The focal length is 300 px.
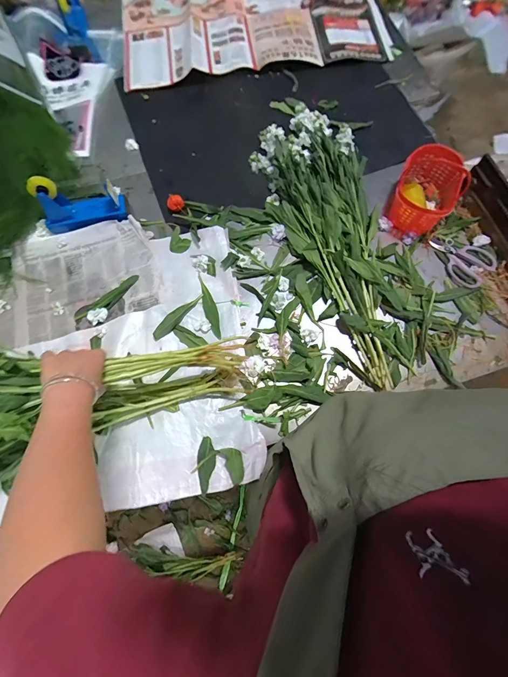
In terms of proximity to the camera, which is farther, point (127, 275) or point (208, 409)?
point (127, 275)

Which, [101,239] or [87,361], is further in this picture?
[101,239]

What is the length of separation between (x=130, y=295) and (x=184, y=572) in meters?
1.13

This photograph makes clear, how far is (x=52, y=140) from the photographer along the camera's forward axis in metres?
0.77

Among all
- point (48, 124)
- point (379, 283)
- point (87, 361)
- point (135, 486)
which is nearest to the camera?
point (87, 361)

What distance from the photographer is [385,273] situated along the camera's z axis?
0.72m

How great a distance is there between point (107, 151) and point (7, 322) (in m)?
0.54

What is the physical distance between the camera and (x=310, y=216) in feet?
2.36

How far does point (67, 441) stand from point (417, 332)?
67.7 cm

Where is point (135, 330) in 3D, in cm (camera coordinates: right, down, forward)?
(-27.2, -1.8, 69.6)

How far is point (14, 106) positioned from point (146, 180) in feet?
1.02

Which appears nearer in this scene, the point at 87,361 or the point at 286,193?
the point at 87,361

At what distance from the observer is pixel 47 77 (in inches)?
35.96

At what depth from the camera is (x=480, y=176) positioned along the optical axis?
73.6cm

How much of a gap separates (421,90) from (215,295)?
35.73 inches

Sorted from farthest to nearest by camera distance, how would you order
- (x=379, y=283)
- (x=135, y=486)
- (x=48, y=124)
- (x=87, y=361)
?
(x=48, y=124)
(x=379, y=283)
(x=135, y=486)
(x=87, y=361)

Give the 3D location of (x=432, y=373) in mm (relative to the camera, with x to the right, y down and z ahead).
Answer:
(390, 77, 661)

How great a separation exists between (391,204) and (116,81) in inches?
35.97

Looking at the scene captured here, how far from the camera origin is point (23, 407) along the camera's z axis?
433mm

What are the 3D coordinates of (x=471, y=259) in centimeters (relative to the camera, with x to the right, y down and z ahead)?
(52.1, -19.0, 72.8)

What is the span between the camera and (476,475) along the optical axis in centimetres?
20.0

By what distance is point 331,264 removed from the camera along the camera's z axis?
69.8 centimetres

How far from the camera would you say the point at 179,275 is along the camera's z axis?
2.384 ft
